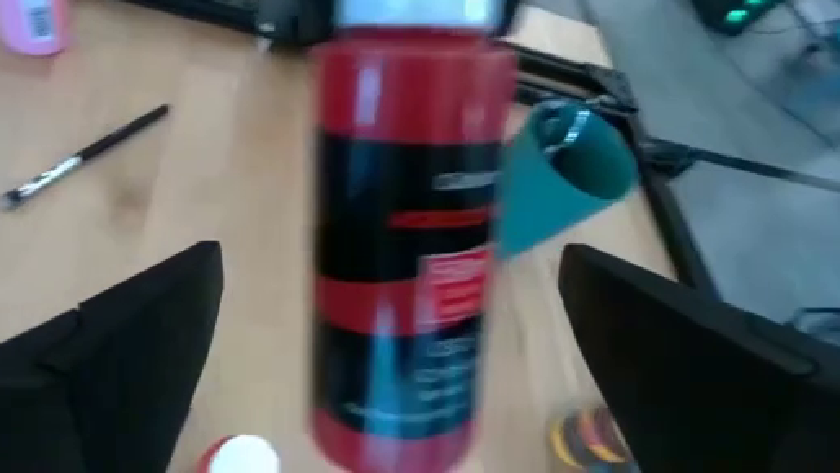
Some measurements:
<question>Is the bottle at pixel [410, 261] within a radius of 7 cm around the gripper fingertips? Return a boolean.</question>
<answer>True</answer>
